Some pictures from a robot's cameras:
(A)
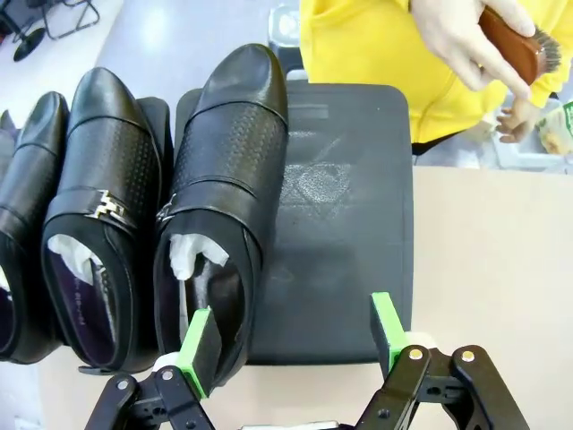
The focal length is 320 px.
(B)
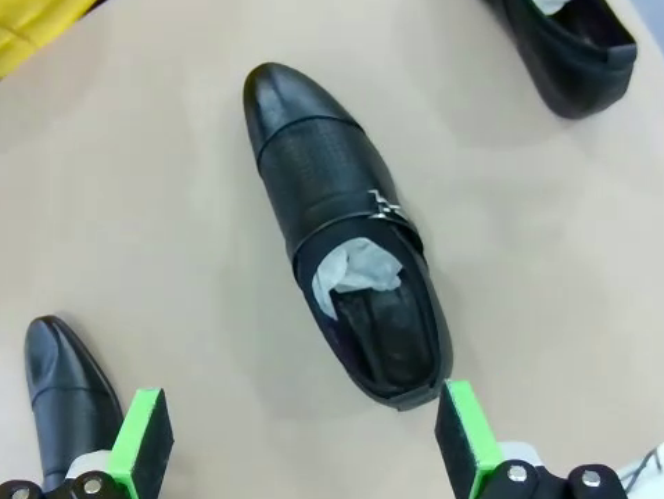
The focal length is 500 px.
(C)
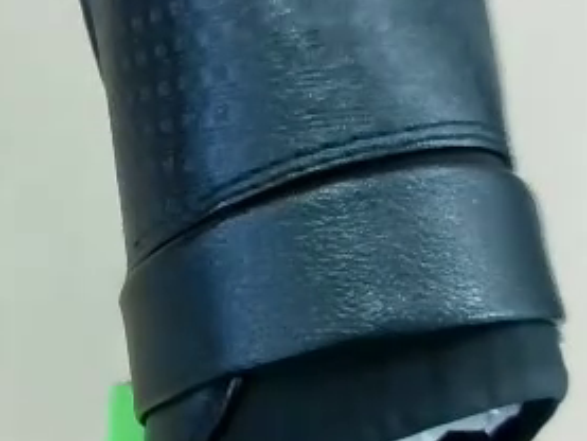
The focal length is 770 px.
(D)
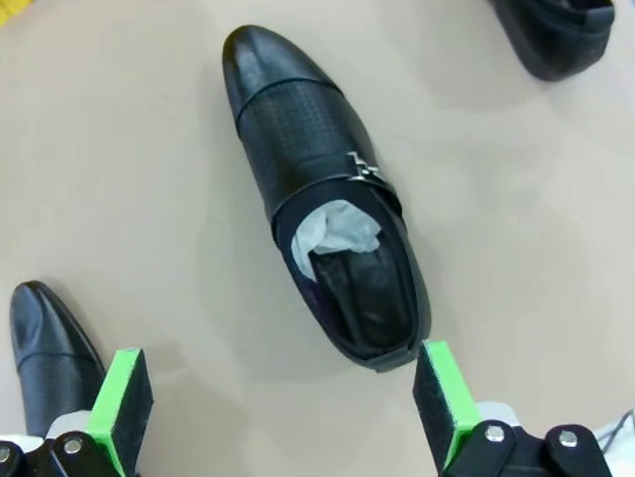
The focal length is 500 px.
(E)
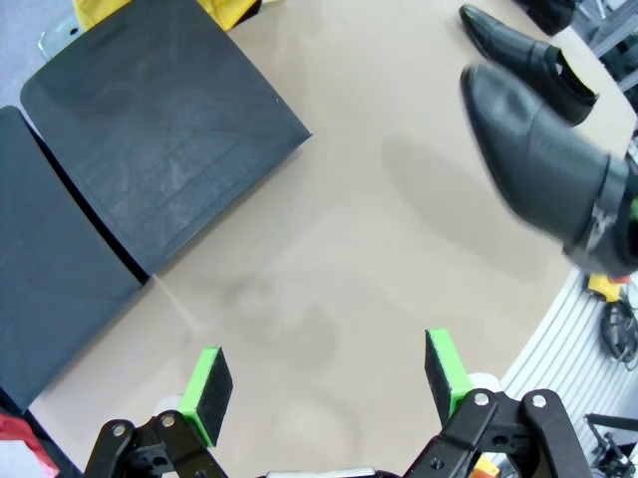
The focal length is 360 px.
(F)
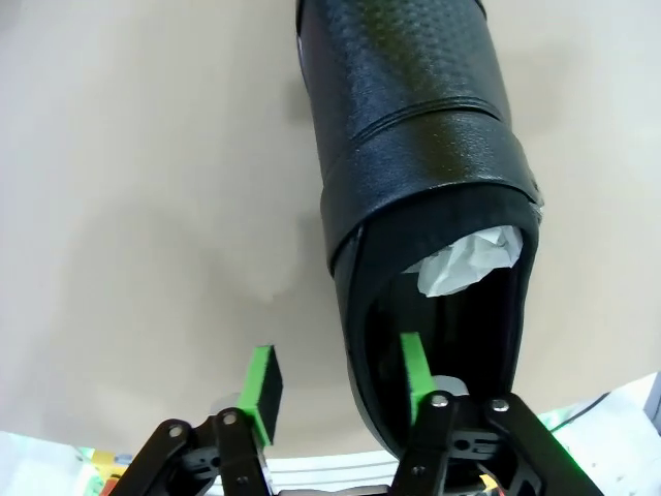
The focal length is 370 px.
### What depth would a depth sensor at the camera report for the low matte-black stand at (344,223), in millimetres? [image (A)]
279mm

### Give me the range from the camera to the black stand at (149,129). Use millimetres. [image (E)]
309mm

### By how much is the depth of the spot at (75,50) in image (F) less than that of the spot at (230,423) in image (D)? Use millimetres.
249mm

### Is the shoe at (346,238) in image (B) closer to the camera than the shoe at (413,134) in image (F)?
no

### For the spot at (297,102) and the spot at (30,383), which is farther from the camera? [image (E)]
the spot at (297,102)

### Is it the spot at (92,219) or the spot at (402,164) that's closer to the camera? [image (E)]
the spot at (92,219)

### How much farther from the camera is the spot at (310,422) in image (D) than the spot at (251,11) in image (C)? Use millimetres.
292mm

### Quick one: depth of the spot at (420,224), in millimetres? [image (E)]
434mm

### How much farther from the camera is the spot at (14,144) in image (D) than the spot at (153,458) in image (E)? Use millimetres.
334mm

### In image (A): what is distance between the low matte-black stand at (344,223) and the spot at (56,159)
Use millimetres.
281mm

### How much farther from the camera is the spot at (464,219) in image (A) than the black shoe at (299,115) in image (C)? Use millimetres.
270mm

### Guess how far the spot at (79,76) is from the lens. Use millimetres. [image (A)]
1581mm

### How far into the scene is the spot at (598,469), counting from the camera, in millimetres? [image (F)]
329mm

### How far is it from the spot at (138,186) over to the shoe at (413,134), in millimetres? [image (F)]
149mm

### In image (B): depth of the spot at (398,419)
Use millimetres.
378mm

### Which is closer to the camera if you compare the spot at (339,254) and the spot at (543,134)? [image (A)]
the spot at (339,254)

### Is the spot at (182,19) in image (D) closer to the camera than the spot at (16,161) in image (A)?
no

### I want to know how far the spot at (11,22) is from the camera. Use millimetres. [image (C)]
329mm

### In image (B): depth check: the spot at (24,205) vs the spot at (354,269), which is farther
the spot at (24,205)

